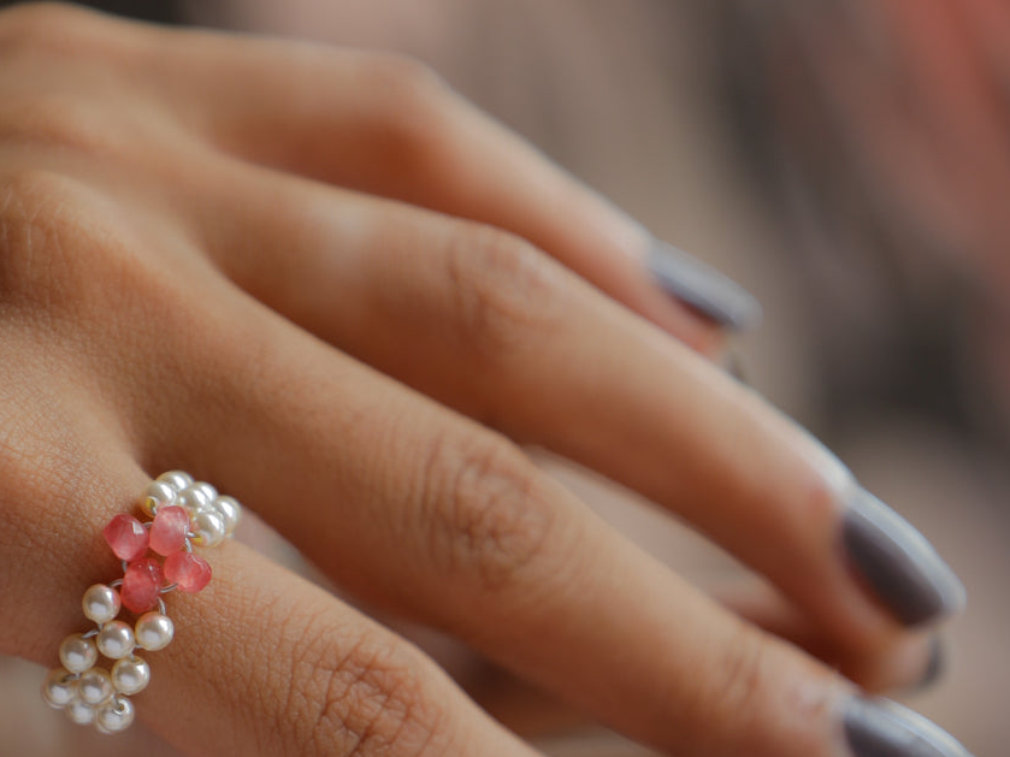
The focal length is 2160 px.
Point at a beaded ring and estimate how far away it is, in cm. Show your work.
Position in the image: (140, 596)
Opposite edges: (74, 721), (201, 484)
Span in pixels = √((201 - 74)² + (721 - 484)²) = 269 px
True span ≈ 2.1 cm
Depth = focal length · true span / span in pixels = 2160 · 2.1 / 269 = 16.9 cm
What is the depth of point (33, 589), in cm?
17.0
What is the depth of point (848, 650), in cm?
20.6
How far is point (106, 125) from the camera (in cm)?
20.0
